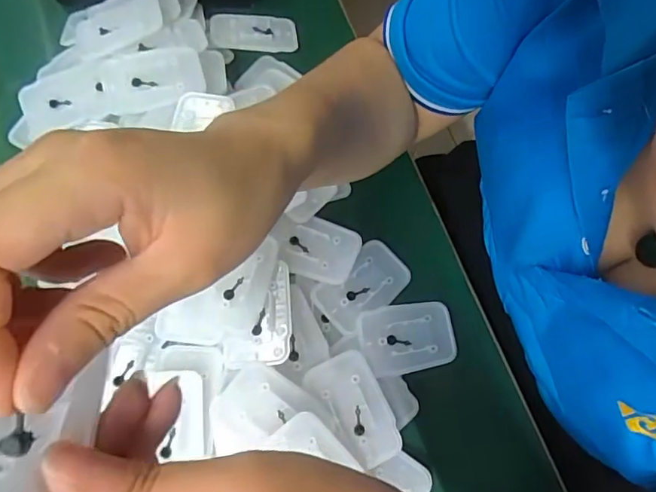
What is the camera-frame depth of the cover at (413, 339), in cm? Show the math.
Edge pixels: (359, 349), (453, 327)
Physical size across the line of sight: about 6.7 cm
Size in pixels = sqrt((453 - 359)^2 + (349 - 327)^2) = 97 px
Focal length: about 520 px
Depth = focal length * physical size / size in pixels = 520 * 6.7 / 97 = 35.9 cm
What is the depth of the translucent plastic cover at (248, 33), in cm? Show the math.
Edge pixels: (208, 30), (297, 36)
Physical size across the line of sight: about 7.5 cm
Size in pixels = sqrt((297 - 208)^2 + (36 - 30)^2) = 89 px
Depth = focal length * physical size / size in pixels = 520 * 7.5 / 89 = 43.8 cm
